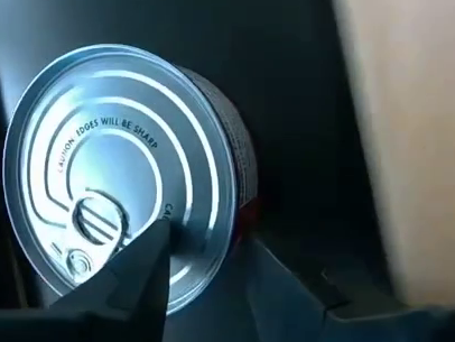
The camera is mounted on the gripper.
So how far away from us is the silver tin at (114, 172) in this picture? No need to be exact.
That's 4 in.

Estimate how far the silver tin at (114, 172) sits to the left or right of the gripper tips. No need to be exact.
My estimate is 1 in to the left.

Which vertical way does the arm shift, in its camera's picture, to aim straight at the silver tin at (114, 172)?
Nudge it up.

